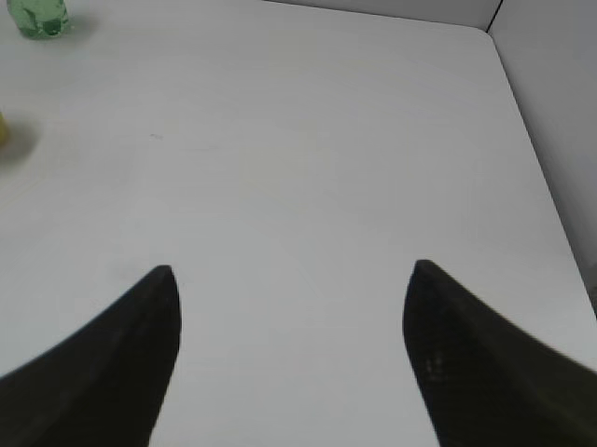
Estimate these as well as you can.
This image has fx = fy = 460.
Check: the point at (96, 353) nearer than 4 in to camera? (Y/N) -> Y
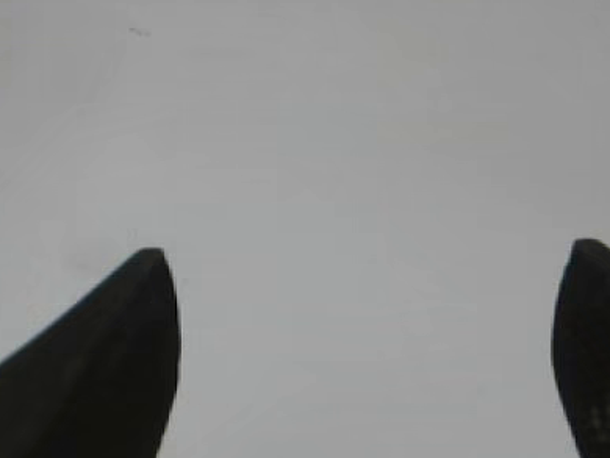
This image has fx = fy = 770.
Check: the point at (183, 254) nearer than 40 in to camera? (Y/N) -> Y
